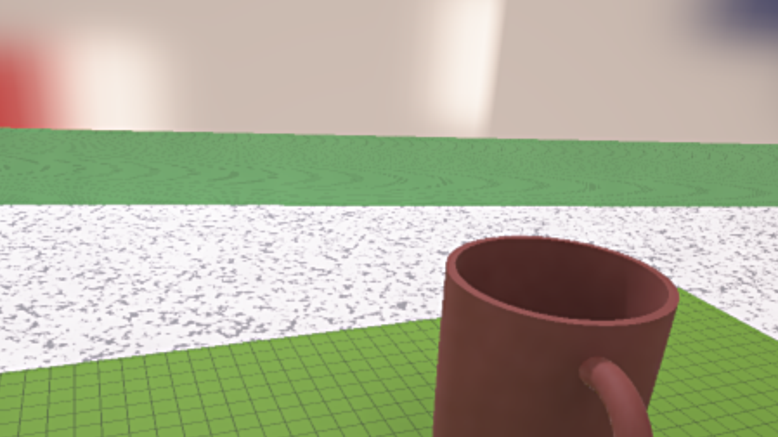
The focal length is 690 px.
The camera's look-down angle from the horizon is 18°.
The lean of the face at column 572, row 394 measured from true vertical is 2°.
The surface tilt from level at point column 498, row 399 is 88°.
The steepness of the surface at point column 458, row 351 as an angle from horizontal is 89°.
